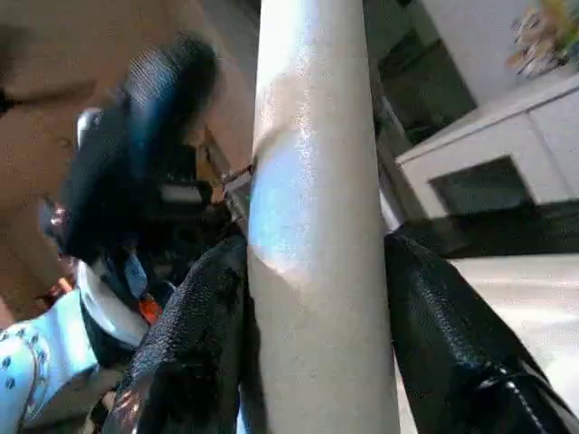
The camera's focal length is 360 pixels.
The point at [324, 155] appears at a camera distance of 0.098 m.
Along the camera's viewing axis, the point at [315, 100] is 0.102 m out.
Going straight from the point at [315, 100] to the point at [324, 155] covers 0.017 m.
